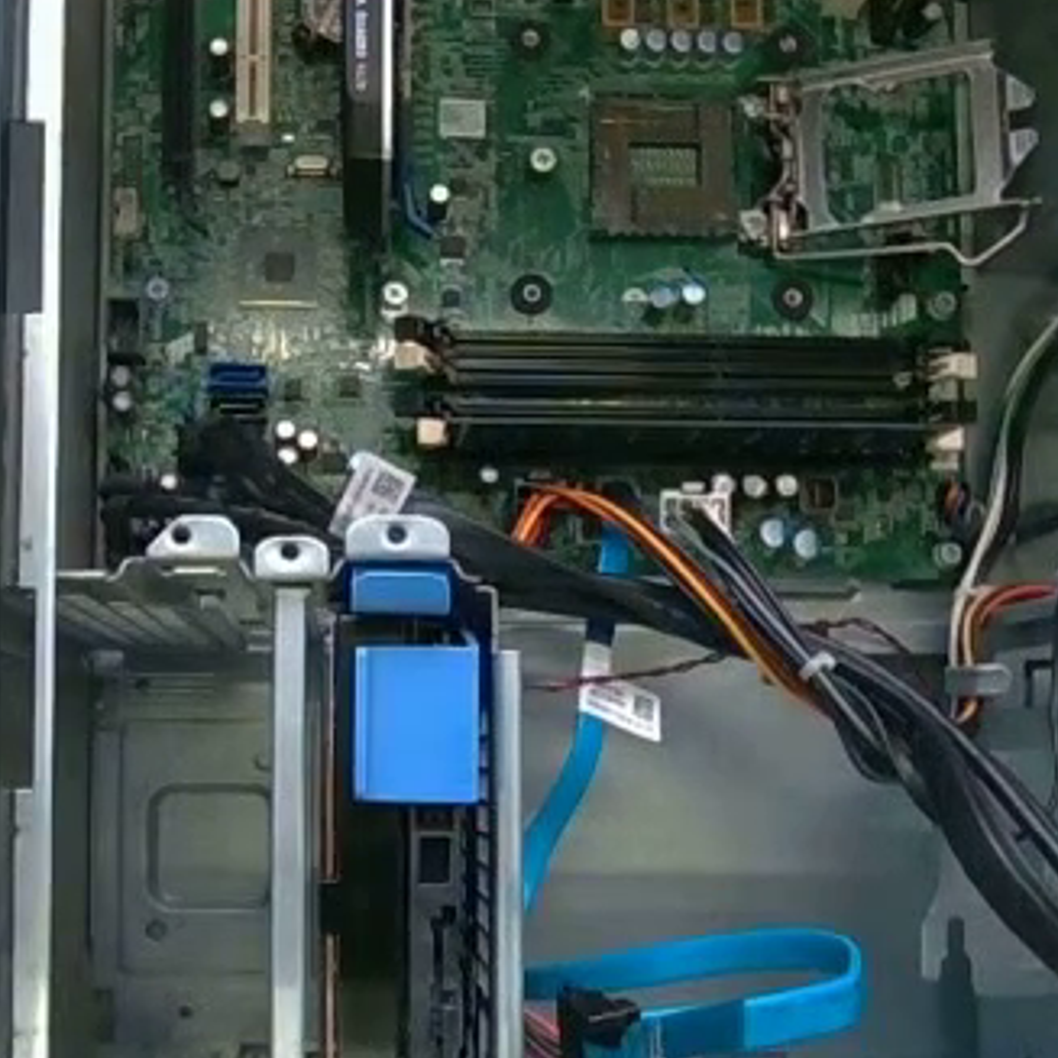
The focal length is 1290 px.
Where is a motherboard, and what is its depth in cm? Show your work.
Pixel: (506, 192)
Edge pixels: (108, 221), (965, 242)
Apparent size = √((965 − 108)² + (242 − 221)²) = 857 px
True size ≈ 24.0 cm
Distance from the camera = focal length × true size ÷ apparent size = 1290 × 24.0 ÷ 857 = 36.1 cm
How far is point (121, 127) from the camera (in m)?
0.361
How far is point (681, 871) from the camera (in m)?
0.375
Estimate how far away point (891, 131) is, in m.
0.368
